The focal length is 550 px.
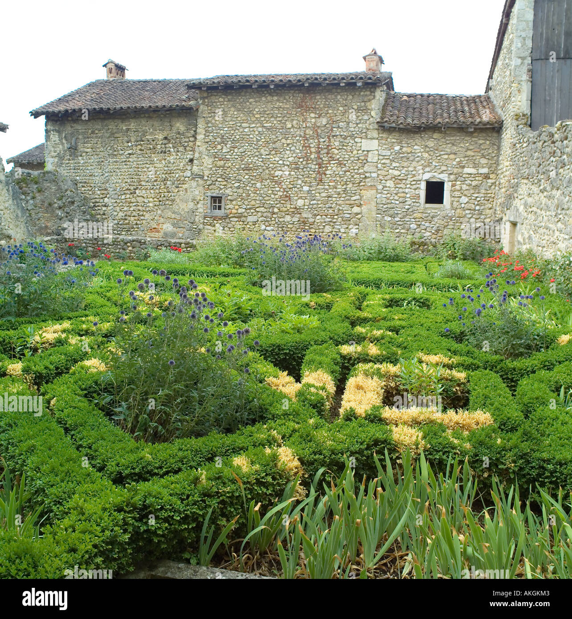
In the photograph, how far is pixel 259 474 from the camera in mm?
3311

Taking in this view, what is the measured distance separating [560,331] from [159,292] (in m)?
5.04

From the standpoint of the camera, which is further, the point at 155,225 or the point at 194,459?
the point at 155,225

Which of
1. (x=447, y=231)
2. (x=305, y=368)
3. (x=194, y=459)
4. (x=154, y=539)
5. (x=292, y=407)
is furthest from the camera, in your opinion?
(x=447, y=231)

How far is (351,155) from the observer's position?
14.8 meters

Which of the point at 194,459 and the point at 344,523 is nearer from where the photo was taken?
the point at 344,523

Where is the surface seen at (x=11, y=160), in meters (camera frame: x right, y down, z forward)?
(-12.69, -6.88, 25.23)

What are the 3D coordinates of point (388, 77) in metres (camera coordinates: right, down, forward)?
(2.70, -6.13, 14.42)

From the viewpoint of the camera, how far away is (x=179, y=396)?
4.09m

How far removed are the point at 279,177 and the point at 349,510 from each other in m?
13.0

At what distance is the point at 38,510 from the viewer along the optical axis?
2971mm

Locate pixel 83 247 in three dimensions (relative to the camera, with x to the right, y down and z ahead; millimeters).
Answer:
(-5792, -1774, 15562)

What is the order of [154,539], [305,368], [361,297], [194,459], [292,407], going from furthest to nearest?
1. [361,297]
2. [305,368]
3. [292,407]
4. [194,459]
5. [154,539]

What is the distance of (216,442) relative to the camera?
12.2 ft

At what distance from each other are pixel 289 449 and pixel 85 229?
46.3ft

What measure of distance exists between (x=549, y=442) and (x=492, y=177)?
11.9 m

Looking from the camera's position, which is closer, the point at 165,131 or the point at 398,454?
the point at 398,454

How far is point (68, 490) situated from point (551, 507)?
2862 mm

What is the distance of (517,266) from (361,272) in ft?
9.59

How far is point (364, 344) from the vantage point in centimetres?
594

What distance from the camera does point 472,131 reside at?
1414 cm

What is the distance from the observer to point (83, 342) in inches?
215
